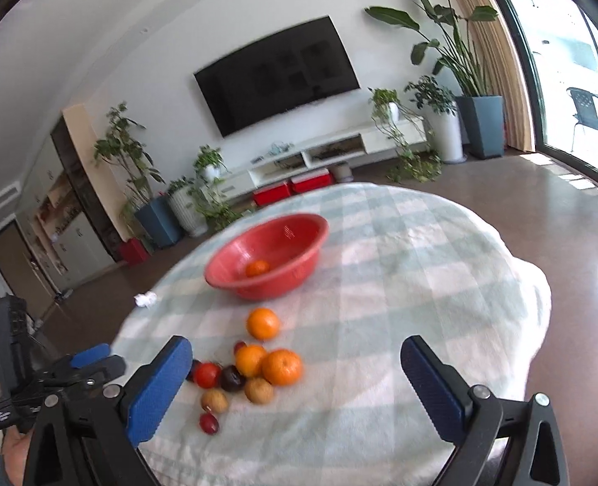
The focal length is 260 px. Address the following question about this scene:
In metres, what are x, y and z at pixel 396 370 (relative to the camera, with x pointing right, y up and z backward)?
(0.085, -0.108, -0.188)

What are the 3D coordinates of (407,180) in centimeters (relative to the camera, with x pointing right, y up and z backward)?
(82.3, 48.8, -177.1)

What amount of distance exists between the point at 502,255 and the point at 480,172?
180.5 centimetres

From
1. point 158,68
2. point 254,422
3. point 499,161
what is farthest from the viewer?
point 158,68

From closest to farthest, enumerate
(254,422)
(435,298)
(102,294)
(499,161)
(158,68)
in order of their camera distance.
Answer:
(254,422) < (435,298) < (499,161) < (158,68) < (102,294)

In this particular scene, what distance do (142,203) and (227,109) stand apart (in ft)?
4.76

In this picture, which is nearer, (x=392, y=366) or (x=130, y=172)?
(x=392, y=366)

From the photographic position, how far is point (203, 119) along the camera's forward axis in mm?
2210

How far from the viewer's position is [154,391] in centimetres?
6.6

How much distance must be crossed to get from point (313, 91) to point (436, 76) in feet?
3.77

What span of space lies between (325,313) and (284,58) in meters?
2.32

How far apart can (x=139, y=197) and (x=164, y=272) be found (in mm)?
1105

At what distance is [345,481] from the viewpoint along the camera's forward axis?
11.7 centimetres

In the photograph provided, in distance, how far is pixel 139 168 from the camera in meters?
2.29

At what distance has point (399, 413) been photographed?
0.500ft

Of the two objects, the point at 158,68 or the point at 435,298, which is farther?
the point at 158,68

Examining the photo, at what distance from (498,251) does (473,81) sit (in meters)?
2.09

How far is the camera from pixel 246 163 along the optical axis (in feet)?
7.74

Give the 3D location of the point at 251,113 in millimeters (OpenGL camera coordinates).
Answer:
(-435, 1205, -2118)

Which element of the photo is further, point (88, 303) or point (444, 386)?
point (88, 303)

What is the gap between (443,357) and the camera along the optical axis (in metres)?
0.18

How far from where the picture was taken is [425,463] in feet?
0.35

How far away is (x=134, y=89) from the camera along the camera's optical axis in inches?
81.18
